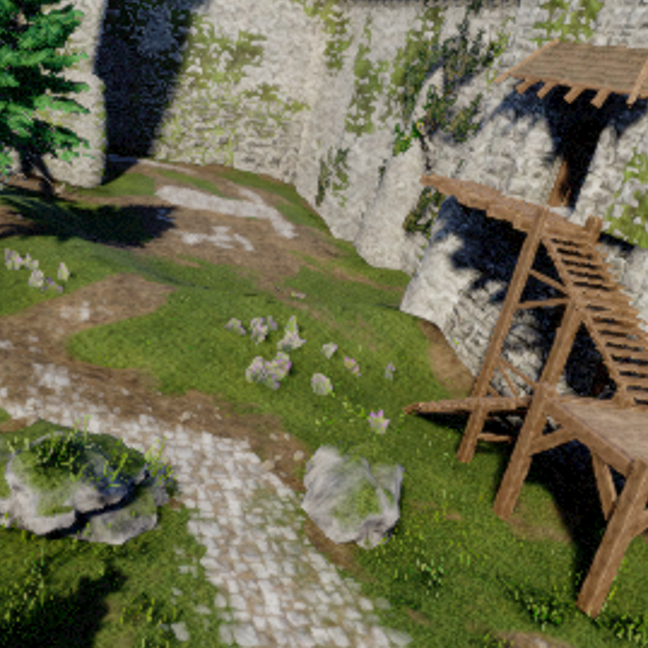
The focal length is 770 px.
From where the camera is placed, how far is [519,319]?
2519 cm

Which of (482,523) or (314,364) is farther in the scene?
(314,364)

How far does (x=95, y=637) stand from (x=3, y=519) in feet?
10.0

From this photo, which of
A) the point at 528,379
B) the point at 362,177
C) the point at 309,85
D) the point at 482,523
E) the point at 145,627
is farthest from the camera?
the point at 309,85

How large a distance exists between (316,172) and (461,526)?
3423 cm

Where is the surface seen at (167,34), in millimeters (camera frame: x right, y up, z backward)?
(-10000, 18413, -46531)

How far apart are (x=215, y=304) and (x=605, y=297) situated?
11.4 meters

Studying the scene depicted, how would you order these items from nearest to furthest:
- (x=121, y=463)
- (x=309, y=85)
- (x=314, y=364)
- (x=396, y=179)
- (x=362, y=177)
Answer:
(x=121, y=463), (x=314, y=364), (x=396, y=179), (x=362, y=177), (x=309, y=85)

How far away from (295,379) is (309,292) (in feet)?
33.9

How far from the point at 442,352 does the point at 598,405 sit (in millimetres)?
9215

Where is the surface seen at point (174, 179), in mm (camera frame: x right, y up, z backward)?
(-8791, 8468, -43338)

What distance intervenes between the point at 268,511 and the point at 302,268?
1991 centimetres

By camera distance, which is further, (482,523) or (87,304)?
(87,304)

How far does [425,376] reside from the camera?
25976 mm

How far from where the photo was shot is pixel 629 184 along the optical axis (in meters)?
21.9

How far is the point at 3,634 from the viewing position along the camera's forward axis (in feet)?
35.5

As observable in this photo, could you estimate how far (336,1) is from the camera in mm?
49253

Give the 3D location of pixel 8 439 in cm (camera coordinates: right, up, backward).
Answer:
(-651, -235, -1519)

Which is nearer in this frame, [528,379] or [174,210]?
[528,379]

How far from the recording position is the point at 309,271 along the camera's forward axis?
3552 centimetres

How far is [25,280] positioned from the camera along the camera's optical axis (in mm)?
23153

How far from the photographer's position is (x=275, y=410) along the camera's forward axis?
20976 mm

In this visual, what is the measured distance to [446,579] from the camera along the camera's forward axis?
16.4 meters
